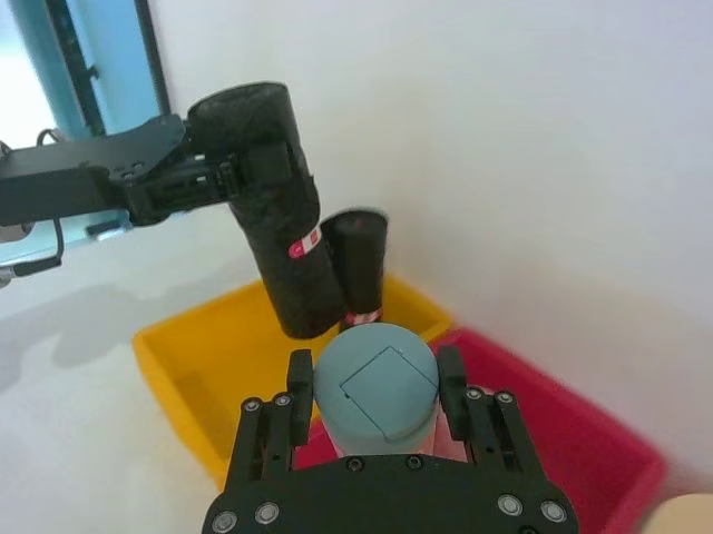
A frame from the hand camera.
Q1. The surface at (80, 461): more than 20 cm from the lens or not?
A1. yes

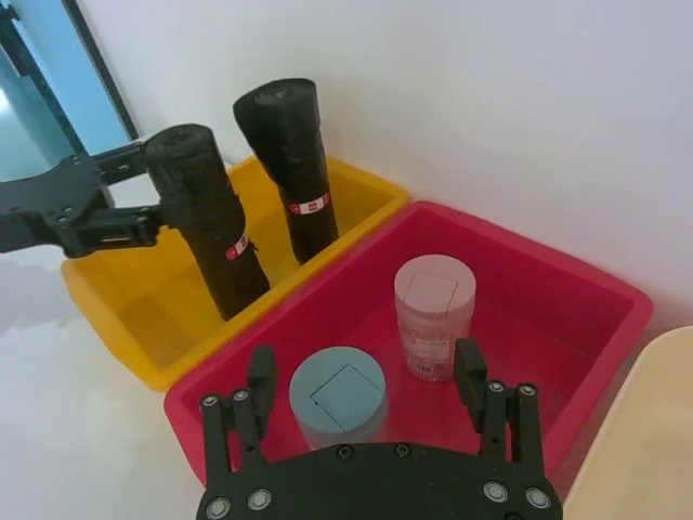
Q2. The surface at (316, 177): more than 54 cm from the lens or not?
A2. no

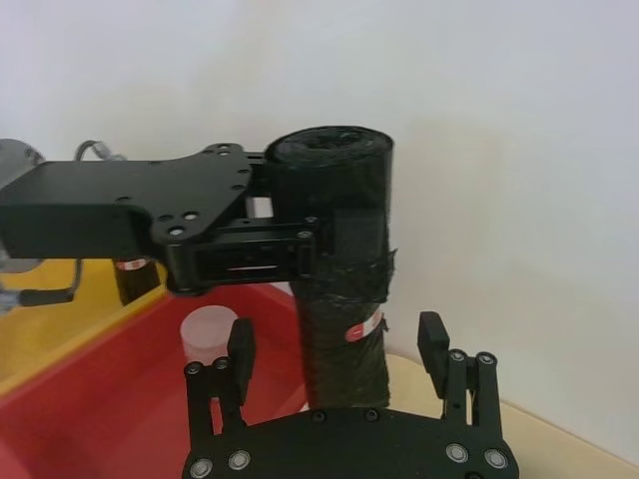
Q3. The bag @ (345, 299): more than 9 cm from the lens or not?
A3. yes

